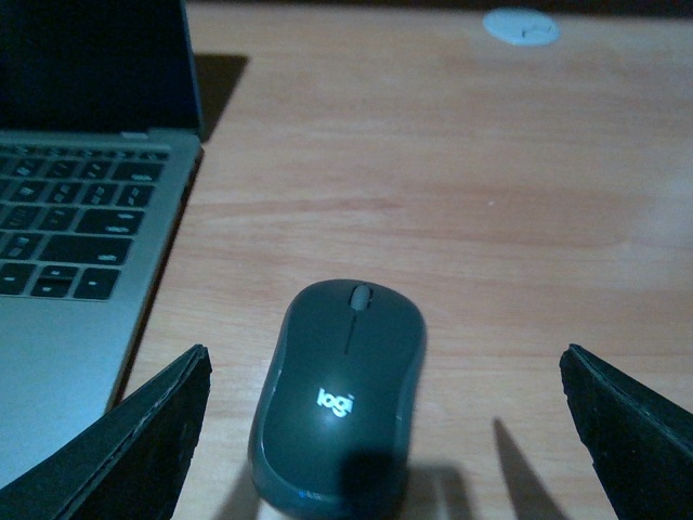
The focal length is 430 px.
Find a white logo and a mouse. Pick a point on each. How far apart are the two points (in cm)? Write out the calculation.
White logo: pixel (335, 401), depth ≈ 14.1 cm
Mouse: pixel (341, 374), depth ≈ 14.7 cm
Gap across the image ≈ 0.8 cm
Depth gap = 14.7 - 14.1 = 0.6 cm
Total distance = sqrt(gap across the image^2 + depth gap^2) = sqrt(0.8^2 + 0.6^2) = 1.0 cm
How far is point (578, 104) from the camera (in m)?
0.315
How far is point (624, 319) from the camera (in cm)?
21.1
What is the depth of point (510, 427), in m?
0.178
